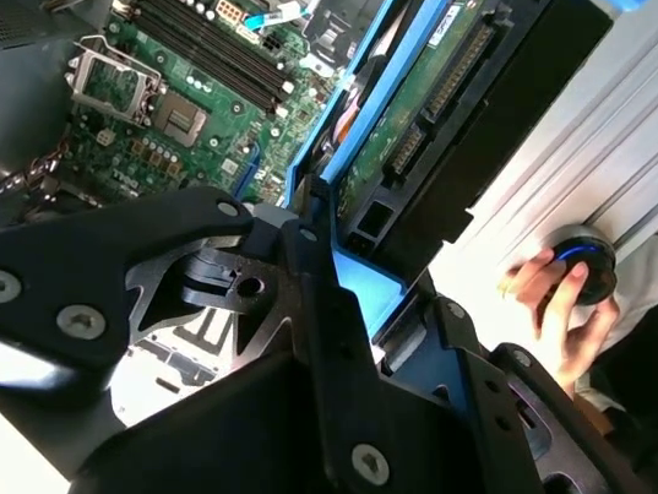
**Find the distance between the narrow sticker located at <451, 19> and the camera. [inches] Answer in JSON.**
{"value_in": 4.8}

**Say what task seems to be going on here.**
A robotic gripper seems to be working on the inside of an opened computer.

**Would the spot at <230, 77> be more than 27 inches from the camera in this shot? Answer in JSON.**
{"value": false}

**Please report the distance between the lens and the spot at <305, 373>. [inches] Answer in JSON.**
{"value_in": 3.0}

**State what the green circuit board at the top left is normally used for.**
It connects a computer's parts so that they can work together.

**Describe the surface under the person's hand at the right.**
A white surface with long parallel grooves

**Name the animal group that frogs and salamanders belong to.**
Amphibians

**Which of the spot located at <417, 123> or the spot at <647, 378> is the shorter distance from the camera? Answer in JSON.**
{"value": "spot located at <417, 123>"}

